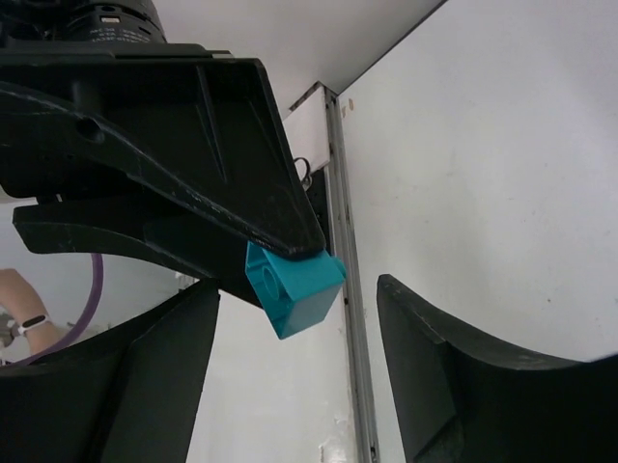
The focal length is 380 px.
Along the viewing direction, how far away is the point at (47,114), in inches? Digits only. 4.7
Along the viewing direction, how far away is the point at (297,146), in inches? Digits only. 29.2
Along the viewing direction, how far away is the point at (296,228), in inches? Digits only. 4.8
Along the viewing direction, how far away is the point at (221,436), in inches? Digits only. 25.9
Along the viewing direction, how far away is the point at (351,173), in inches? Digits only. 23.6
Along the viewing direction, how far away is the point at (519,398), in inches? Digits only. 1.9
